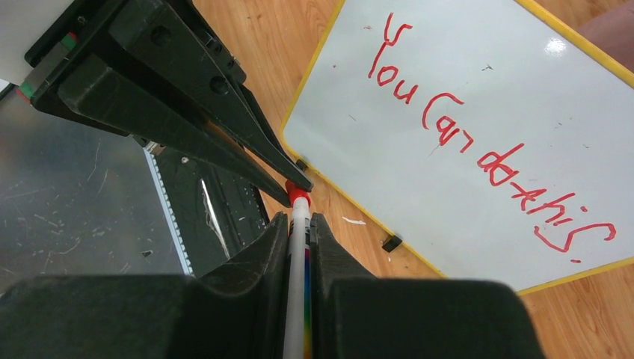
Operator: Find the distance between point (425, 235) and the camera.
Robot: about 392 mm
Operator: distance camera point (482, 197)
Robot: about 321 mm
Operator: What distance separates point (353, 191) from point (396, 274)?
Robot: about 136 mm
Operator: depth check: point (110, 265) beyond point (221, 345)?
Robot: yes
Operator: Taking 260 mm as the threshold, is point (396, 274) beyond it from the camera?
Robot: yes
Operator: Please verify whether the lens is less than 870 mm from point (353, 191).
Robot: yes
Operator: Estimate depth: point (522, 259).
Robot: about 337 mm
